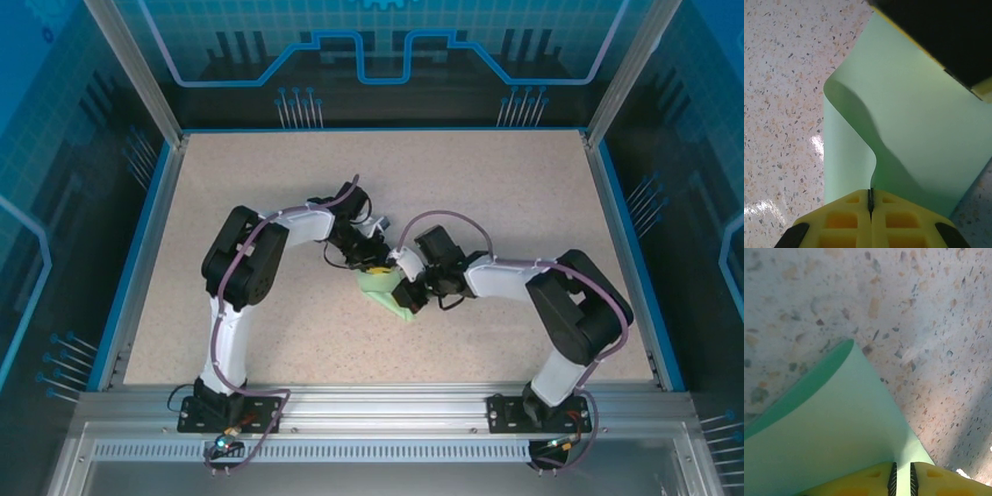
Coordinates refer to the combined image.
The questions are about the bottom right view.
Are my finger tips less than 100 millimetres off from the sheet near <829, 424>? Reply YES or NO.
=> YES
